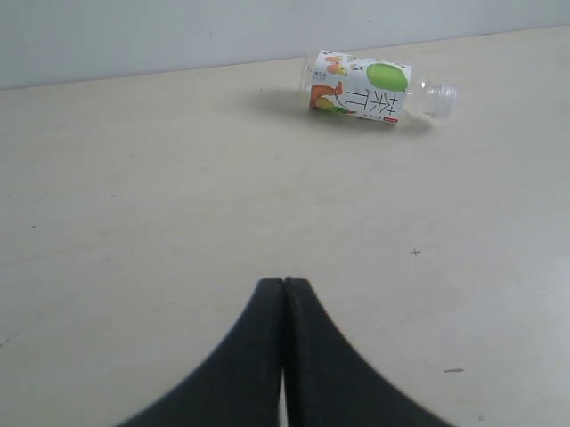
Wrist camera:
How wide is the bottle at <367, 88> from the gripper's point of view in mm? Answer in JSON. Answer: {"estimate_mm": 66}
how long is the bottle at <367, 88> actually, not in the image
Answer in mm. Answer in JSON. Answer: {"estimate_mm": 203}
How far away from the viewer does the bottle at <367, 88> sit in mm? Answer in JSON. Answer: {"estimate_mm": 502}
